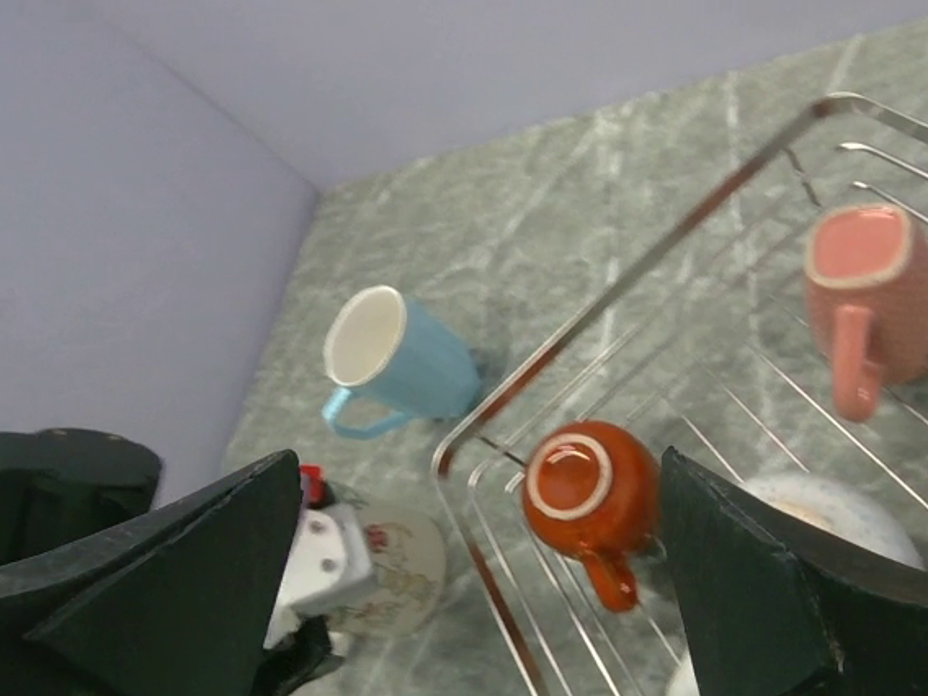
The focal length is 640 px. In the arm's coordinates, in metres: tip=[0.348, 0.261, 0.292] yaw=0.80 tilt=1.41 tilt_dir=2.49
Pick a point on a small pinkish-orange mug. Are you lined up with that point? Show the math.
Small pinkish-orange mug: pixel (879, 294)
Going straight down, the gripper lands at: (792, 623)
Offset right in the image ≈ 0.088 m
Offset up in the image ≈ 0.116 m
Image right, in the arm's axes = (cos(yaw), sin(yaw)) = (cos(0.80), sin(0.80)) = (0.697, 0.717)
Image up, in the arm's axes = (-sin(yaw), cos(yaw)) = (-0.717, 0.697)
Move = offset right * image right + offset up * image up = 0.088 * (0.697, 0.717) + 0.116 * (-0.717, 0.697) = (-0.022, 0.144) m
Goal = tip + move = (0.348, 0.261) + (-0.022, 0.144) = (0.326, 0.405) m
Length of the move = sqrt((-0.022)^2 + 0.144^2) = 0.146 m
Lined up (within 0.02 m)? 0.146 >= 0.02, so no
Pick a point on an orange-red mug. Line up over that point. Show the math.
Orange-red mug: pixel (592, 477)
Going straight down, the gripper lands at: (792, 623)
Offset right in the image ≈ -0.070 m
Offset up in the image ≈ 0.072 m
Image right, in the arm's axes = (cos(yaw), sin(yaw)) = (cos(0.80), sin(0.80)) = (0.697, 0.717)
Image up, in the arm's axes = (-sin(yaw), cos(yaw)) = (-0.717, 0.697)
Move = offset right * image right + offset up * image up = -0.070 * (0.697, 0.717) + 0.072 * (-0.717, 0.697) = (-0.100, 0.000) m
Goal = tip + move = (0.348, 0.261) + (-0.100, 0.000) = (0.248, 0.261) m
Length of the move = sqrt((-0.100)^2 + 0.000^2) = 0.100 m
Lined up to begin with (within 0.02 m)? 0.100 >= 0.02, so no
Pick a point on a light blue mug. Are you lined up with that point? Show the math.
Light blue mug: pixel (392, 355)
Going straight down, the gripper lands at: (792, 623)
Offset right in the image ≈ -0.205 m
Offset up in the image ≈ 0.184 m
Image right, in the arm's axes = (cos(yaw), sin(yaw)) = (cos(0.80), sin(0.80)) = (0.697, 0.717)
Image up, in the arm's axes = (-sin(yaw), cos(yaw)) = (-0.717, 0.697)
Move = offset right * image right + offset up * image up = -0.205 * (0.697, 0.717) + 0.184 * (-0.717, 0.697) = (-0.275, -0.019) m
Goal = tip + move = (0.348, 0.261) + (-0.275, -0.019) = (0.073, 0.242) m
Length of the move = sqrt((-0.275)^2 + (-0.019)^2) = 0.276 m
Lined up (within 0.02 m)? 0.276 >= 0.02, so no
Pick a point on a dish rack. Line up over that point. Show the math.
Dish rack: pixel (719, 376)
Going straight down, the gripper lands at: (792, 623)
Offset right in the image ≈ -0.015 m
Offset up in the image ≈ 0.157 m
Image right, in the arm's axes = (cos(yaw), sin(yaw)) = (cos(0.80), sin(0.80)) = (0.697, 0.717)
Image up, in the arm's axes = (-sin(yaw), cos(yaw)) = (-0.717, 0.697)
Move = offset right * image right + offset up * image up = -0.015 * (0.697, 0.717) + 0.157 * (-0.717, 0.697) = (-0.123, 0.099) m
Goal = tip + move = (0.348, 0.261) + (-0.123, 0.099) = (0.225, 0.360) m
Length of the move = sqrt((-0.123)^2 + 0.099^2) = 0.158 m
Lined up to begin with (within 0.02 m)? 0.158 >= 0.02, so no
